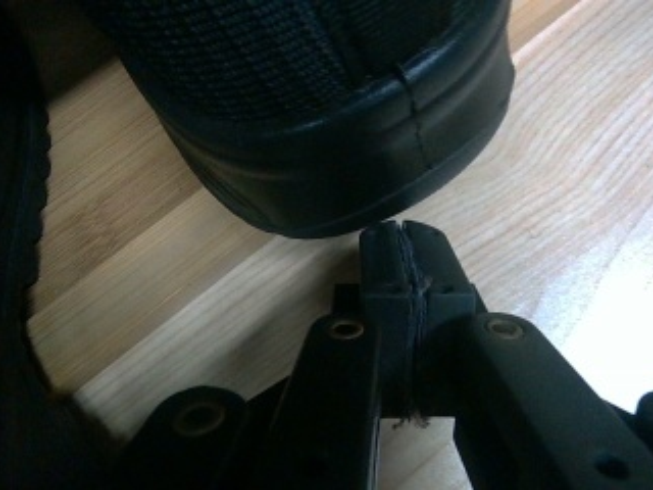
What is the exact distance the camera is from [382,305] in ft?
0.248

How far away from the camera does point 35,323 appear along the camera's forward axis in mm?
124

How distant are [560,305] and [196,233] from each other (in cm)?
9.8

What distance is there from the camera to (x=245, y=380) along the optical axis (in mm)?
117

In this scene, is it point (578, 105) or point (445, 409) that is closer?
point (445, 409)

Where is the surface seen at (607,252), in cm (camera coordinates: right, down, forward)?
(7.3, 0.2, 11.0)

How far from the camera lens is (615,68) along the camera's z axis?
0.122 metres

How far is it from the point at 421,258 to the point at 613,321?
6.0 centimetres

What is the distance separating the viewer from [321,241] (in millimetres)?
123

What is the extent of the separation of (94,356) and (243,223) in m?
0.053

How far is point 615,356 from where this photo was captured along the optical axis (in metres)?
0.104

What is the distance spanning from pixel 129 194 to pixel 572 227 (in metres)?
0.124

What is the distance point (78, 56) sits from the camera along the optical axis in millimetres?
148

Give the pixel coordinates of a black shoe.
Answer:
(323, 123)

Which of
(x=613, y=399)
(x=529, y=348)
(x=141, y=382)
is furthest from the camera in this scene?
(x=141, y=382)

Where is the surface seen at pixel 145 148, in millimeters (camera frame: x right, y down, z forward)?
(-53, -29, 135)

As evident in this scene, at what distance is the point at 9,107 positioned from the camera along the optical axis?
0.466 ft

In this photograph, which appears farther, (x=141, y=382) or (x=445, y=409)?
(x=141, y=382)
